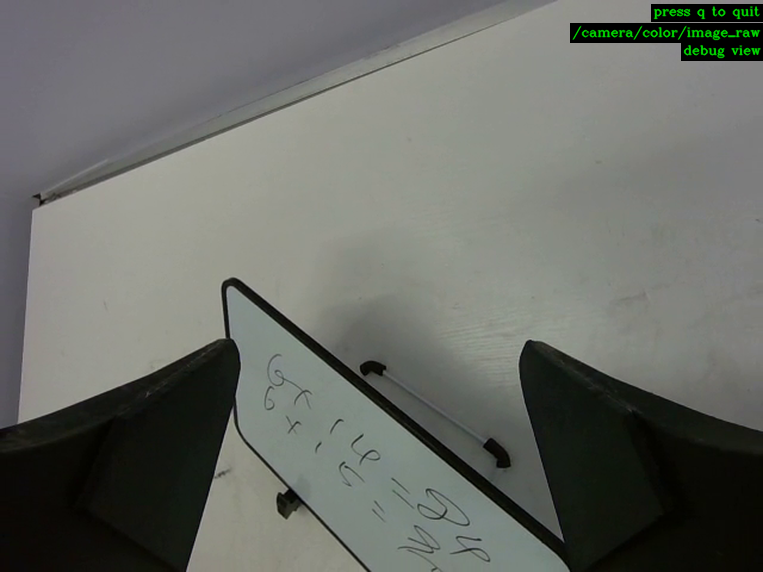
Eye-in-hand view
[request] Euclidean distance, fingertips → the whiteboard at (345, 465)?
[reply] 22.5 cm.
